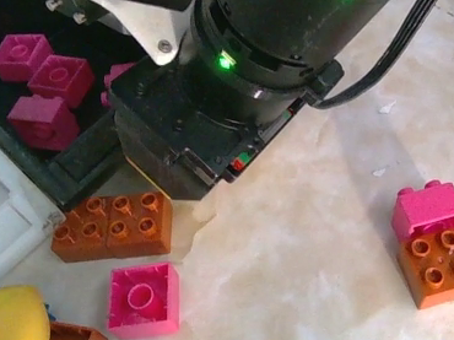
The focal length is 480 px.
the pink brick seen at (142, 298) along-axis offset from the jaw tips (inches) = 4.6
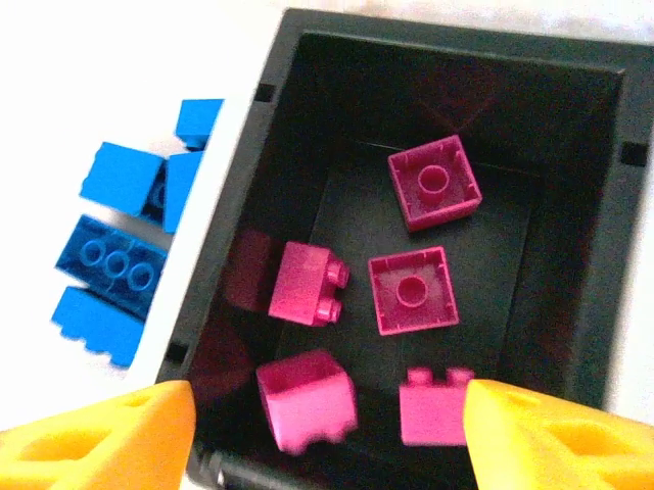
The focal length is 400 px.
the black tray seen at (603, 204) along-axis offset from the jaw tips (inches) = 1.3
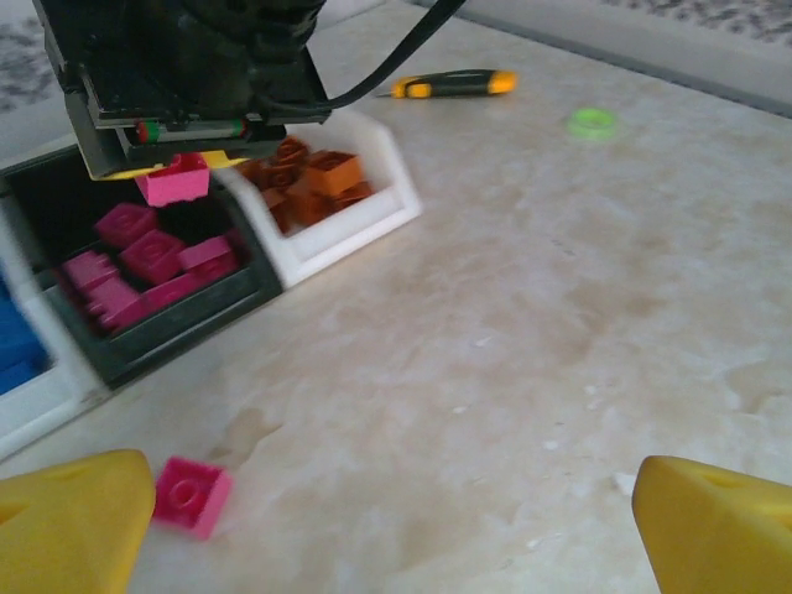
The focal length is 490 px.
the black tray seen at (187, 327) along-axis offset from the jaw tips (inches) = 7.4
